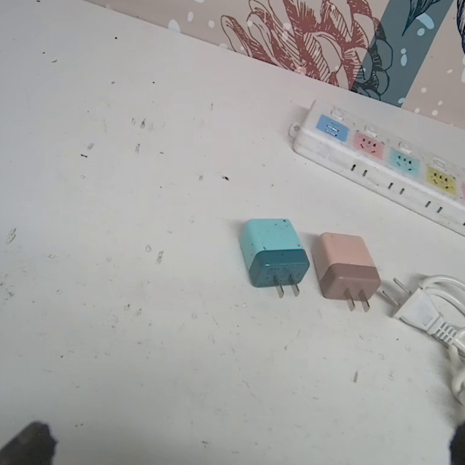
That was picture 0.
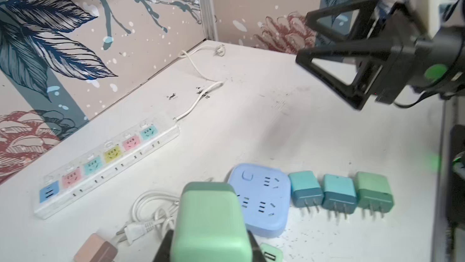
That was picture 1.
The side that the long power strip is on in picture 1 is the left.
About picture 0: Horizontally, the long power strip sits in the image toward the right.
